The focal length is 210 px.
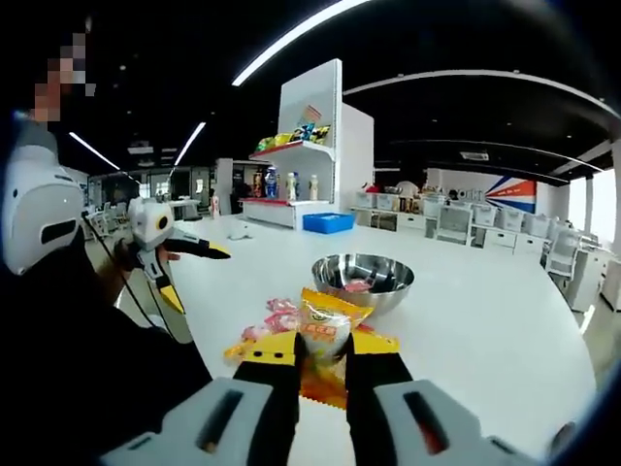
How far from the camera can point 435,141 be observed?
4253mm

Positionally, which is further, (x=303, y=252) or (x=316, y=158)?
(x=316, y=158)

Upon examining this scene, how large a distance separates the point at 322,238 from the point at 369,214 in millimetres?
2370

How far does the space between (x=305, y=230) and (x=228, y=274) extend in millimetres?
691

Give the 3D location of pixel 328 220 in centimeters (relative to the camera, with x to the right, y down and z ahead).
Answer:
(4.7, -7.0, 111.1)

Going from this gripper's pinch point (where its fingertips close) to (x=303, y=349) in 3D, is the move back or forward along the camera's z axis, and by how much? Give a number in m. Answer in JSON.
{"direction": "back", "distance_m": 0.035}

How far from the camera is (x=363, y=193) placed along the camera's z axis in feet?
9.816

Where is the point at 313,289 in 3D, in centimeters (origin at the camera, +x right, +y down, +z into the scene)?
(-1.4, 13.7, 48.7)

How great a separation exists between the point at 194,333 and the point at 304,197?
1.295 metres

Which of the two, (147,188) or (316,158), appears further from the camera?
(147,188)

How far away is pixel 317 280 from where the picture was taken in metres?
0.343

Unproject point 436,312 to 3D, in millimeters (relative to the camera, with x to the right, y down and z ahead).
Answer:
(250, 169, 366)

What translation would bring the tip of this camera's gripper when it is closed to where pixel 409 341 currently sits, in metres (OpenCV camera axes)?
(0.142, 0.128, 0.162)

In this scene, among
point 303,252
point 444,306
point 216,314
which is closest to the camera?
point 216,314

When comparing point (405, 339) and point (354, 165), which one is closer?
point (405, 339)

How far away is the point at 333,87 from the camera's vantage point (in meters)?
1.239

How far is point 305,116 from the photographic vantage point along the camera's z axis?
147.3 centimetres

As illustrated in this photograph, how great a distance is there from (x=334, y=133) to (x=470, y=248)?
1130 mm

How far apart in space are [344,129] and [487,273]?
305.6cm

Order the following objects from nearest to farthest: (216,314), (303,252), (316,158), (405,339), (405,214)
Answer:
(405,339) < (216,314) < (303,252) < (316,158) < (405,214)

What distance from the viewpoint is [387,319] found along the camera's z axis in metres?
0.359

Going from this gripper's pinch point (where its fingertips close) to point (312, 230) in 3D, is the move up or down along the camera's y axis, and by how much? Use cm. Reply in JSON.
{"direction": "up", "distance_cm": 7.4}

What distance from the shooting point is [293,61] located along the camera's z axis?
2077 mm

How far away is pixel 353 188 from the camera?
3.295 m

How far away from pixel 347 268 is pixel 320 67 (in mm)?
1675

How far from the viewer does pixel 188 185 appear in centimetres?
591.1

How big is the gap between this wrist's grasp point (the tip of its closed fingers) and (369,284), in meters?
0.300
